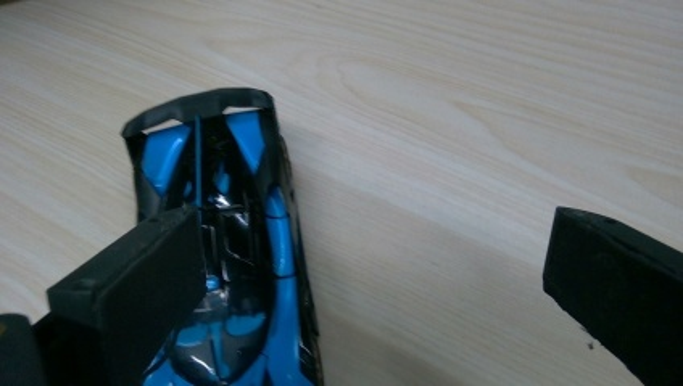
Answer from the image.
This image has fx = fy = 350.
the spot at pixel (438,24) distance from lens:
0.22 m
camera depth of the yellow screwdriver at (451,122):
not in this picture
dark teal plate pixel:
can't see any dark teal plate
